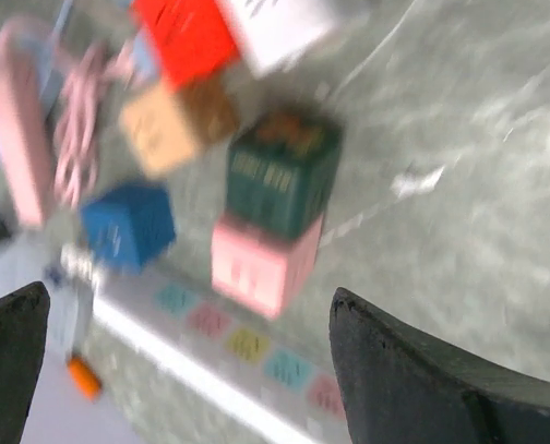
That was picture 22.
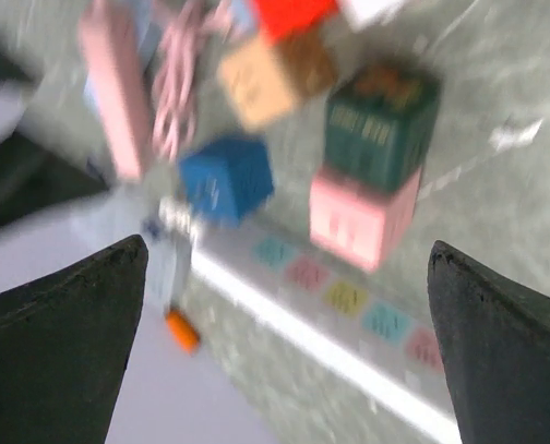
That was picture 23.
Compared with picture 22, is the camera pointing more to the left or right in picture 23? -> Left
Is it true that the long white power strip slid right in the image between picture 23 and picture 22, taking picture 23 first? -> No
